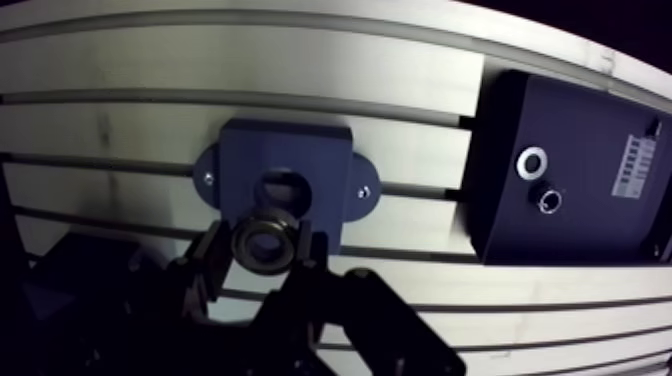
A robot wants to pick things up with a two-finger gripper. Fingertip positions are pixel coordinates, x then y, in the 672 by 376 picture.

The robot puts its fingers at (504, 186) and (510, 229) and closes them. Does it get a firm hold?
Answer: No

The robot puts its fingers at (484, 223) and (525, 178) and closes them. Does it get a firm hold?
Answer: No

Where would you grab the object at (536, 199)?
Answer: [[523, 218], [561, 172]]

